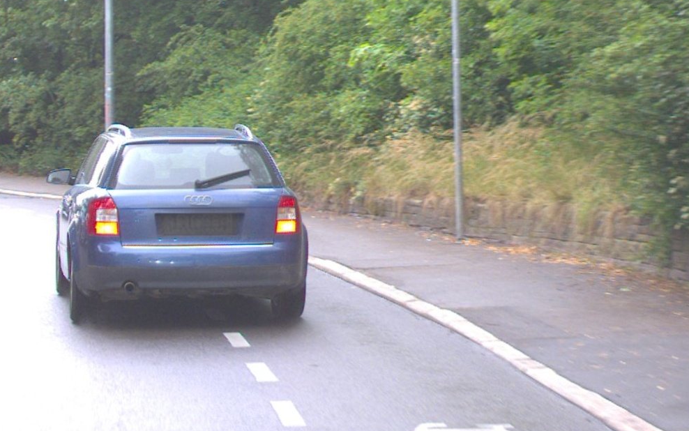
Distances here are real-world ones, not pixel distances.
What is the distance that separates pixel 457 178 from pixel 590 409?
15632mm

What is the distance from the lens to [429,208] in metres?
29.3

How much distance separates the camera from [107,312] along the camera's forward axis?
55.6ft

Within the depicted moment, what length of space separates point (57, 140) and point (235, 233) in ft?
131

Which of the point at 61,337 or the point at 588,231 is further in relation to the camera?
the point at 588,231

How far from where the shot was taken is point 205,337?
1662 cm

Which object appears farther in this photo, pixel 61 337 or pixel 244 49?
pixel 244 49

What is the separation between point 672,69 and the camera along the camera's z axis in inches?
659

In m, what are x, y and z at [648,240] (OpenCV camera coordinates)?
(2.64, 0.22, 20.64)

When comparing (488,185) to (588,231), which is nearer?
(588,231)

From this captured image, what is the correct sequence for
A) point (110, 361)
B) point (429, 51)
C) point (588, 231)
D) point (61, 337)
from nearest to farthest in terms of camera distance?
point (110, 361)
point (61, 337)
point (588, 231)
point (429, 51)

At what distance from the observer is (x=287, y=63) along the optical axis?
3685 centimetres

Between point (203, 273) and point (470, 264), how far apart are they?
595 centimetres

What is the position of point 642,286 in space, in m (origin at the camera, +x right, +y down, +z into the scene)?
(2.39, 0.57, 19.10)

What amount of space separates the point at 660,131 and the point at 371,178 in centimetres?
1159

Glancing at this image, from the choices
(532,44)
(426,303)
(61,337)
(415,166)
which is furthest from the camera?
(415,166)

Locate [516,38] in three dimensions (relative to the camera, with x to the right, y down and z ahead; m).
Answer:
(1.89, -1.93, 26.16)

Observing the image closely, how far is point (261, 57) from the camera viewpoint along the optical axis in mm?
42594

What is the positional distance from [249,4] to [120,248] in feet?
97.0

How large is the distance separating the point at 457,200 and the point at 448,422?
16084 mm

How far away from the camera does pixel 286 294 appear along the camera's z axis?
16.6 metres

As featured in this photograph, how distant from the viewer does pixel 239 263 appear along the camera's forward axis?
16.4m

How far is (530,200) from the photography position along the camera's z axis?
81.4 ft
